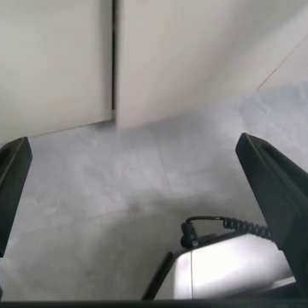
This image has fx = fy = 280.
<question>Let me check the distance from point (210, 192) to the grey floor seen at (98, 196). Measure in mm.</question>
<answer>Around 309 mm</answer>
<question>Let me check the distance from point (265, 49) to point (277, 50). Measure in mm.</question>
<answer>Around 41 mm</answer>
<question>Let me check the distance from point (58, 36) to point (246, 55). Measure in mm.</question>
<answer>Around 393 mm</answer>
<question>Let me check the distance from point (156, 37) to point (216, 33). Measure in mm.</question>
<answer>Around 114 mm</answer>
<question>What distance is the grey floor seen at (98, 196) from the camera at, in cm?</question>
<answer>Around 72.8 cm</answer>
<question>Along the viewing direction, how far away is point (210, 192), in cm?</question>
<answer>Around 79.5 cm</answer>
